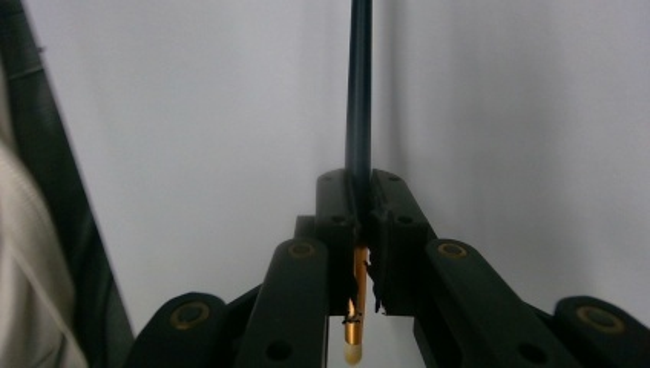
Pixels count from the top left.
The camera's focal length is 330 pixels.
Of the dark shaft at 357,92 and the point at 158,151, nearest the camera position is the dark shaft at 357,92.
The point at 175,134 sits 154 mm from the camera.
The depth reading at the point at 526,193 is 141 mm.
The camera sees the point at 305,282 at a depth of 60 mm.
